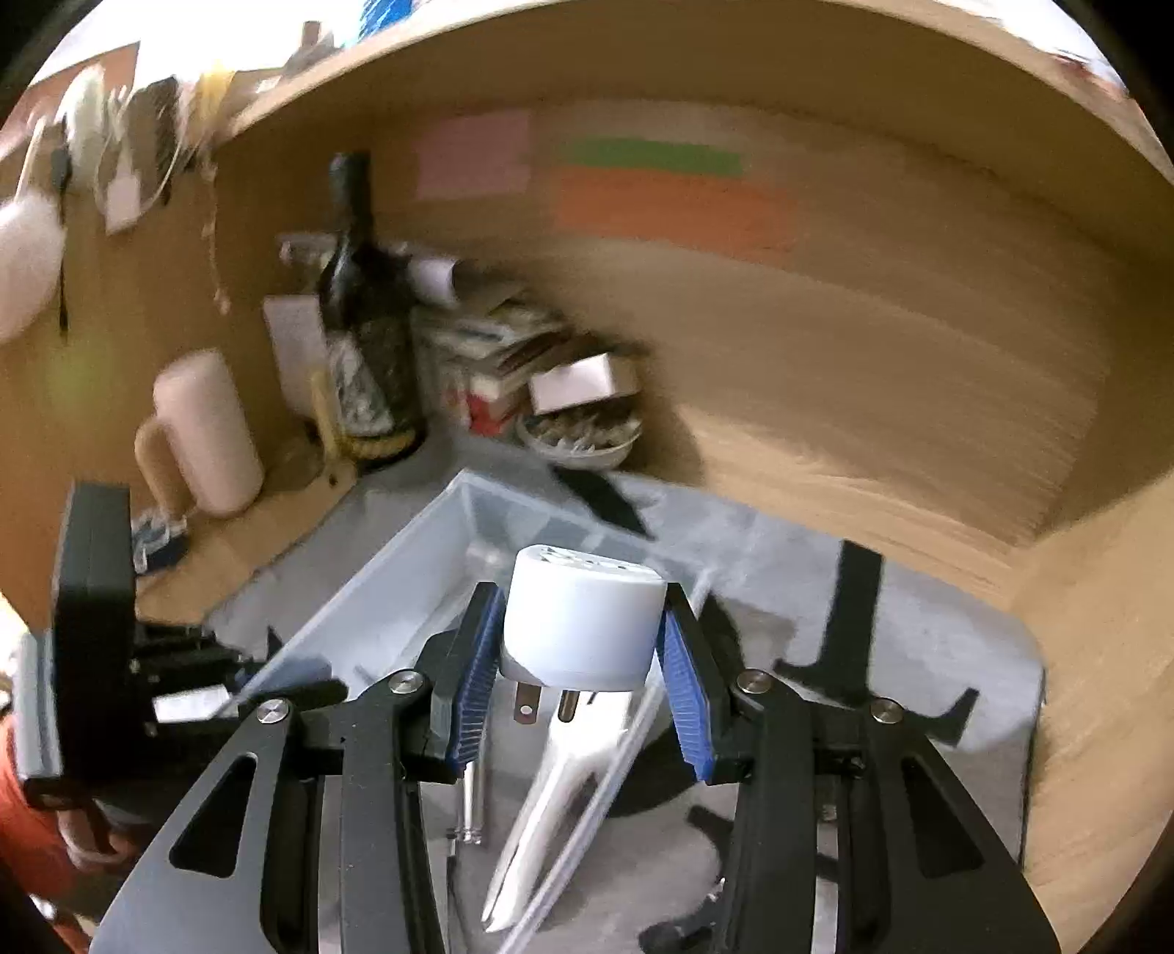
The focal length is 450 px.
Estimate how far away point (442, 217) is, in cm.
41.6
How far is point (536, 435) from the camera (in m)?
0.39
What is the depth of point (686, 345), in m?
0.38
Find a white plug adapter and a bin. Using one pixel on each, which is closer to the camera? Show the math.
White plug adapter: at (582, 624), depth ≈ 9.8 cm
Bin: at (412, 579), depth ≈ 25.8 cm
Compare the depths: 9.8 < 25.8
Closer: white plug adapter
